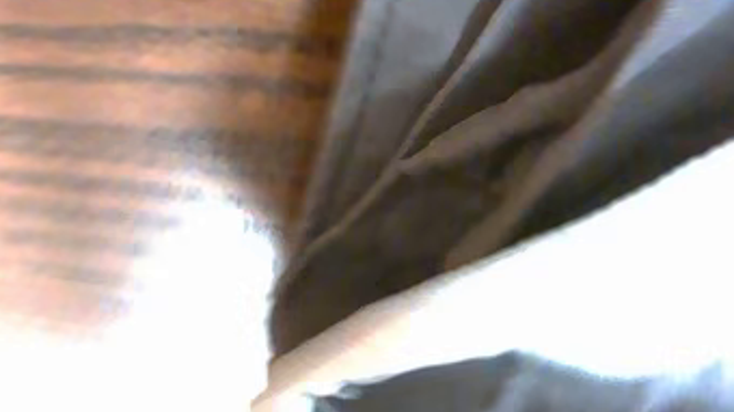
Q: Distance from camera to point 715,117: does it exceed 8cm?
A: yes
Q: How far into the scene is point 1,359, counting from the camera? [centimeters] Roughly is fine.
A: around 14cm
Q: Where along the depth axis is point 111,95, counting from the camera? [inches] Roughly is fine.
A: around 4in
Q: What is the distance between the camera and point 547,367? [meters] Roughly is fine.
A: around 0.14m
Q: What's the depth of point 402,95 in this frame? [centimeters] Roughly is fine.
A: around 11cm
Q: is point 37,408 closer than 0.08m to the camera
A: no
